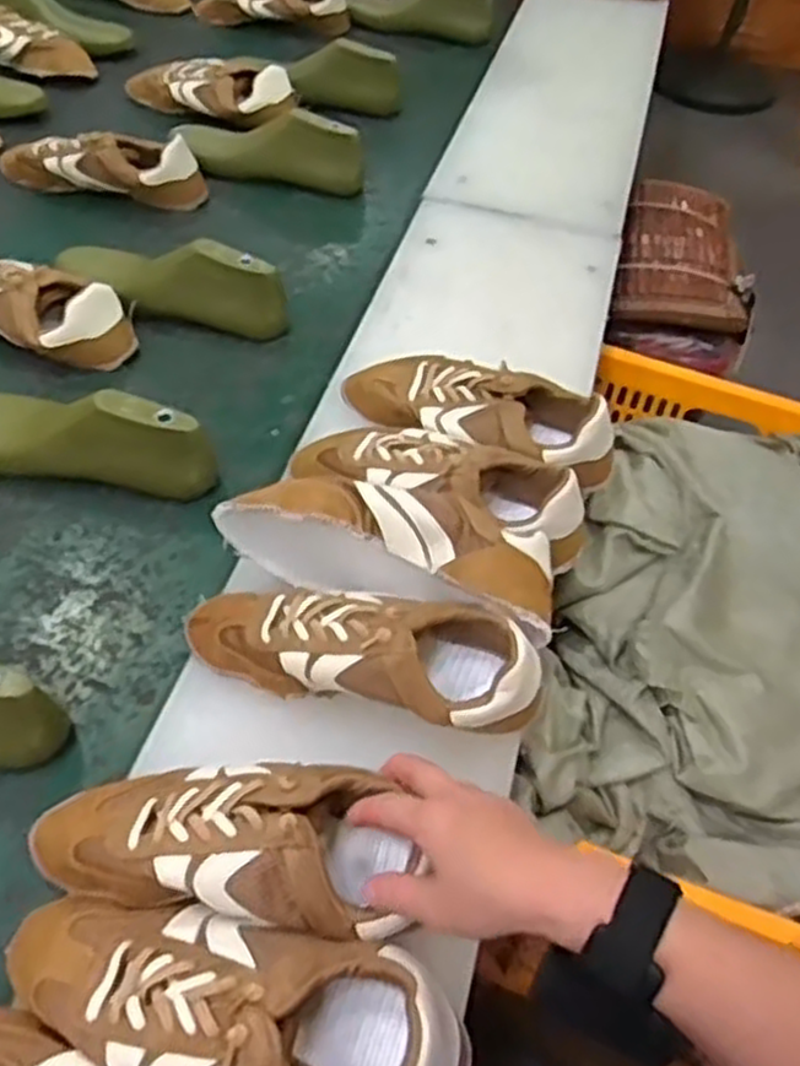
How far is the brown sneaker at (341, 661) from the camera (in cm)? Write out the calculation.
Edge pixels: (188, 618), (542, 683)
True size parallel to the image plane: about 24.6 cm
Size in the image = sqrt((542 - 188)^2 + (683 - 618)^2) = 360 px
Focal length: about 910 px
Distance = focal length * true size / size in the image = 910 * 24.6 / 360 = 62.2 cm
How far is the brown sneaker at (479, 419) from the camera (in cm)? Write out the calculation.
Edge pixels: (345, 380), (611, 467)
True size parallel to the image plane: about 24.4 cm
Size in the image = sqrt((611 - 345)^2 + (467 - 380)^2) = 280 px
Distance = focal length * true size / size in the image = 910 * 24.4 / 280 = 79.3 cm
